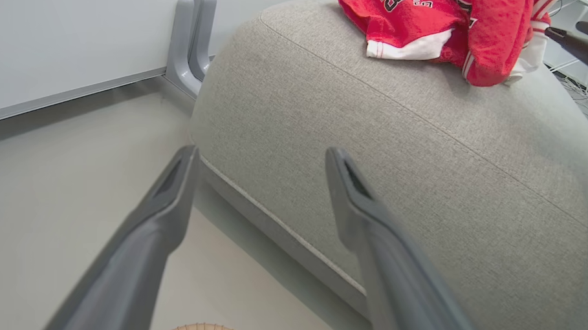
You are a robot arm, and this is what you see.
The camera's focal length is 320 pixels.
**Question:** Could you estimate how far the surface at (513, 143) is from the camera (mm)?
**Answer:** approximately 337 mm

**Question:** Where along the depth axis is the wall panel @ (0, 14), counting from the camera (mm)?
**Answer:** approximately 323 mm

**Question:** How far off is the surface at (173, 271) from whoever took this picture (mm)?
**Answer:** approximately 440 mm

